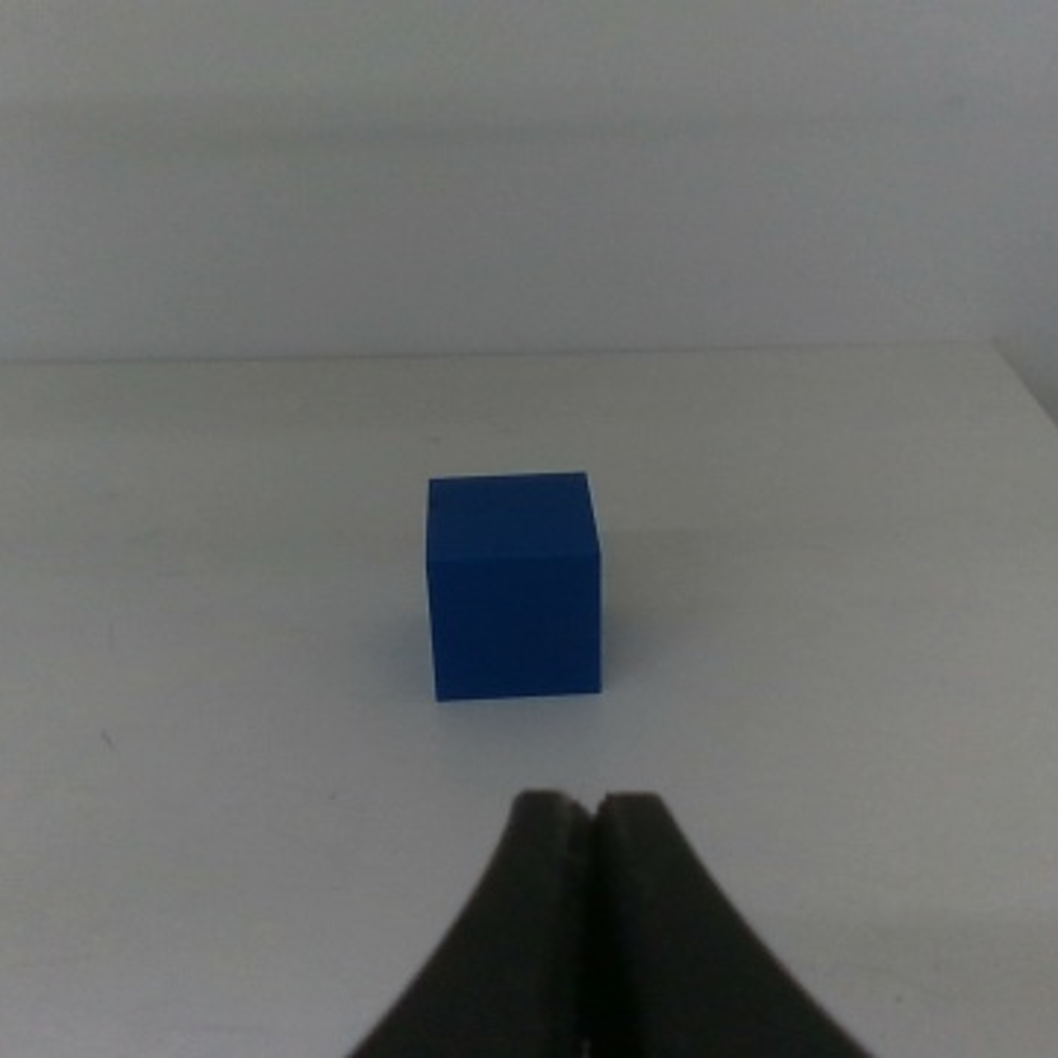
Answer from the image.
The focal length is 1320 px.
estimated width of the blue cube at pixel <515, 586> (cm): 5.0
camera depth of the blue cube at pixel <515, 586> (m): 0.383
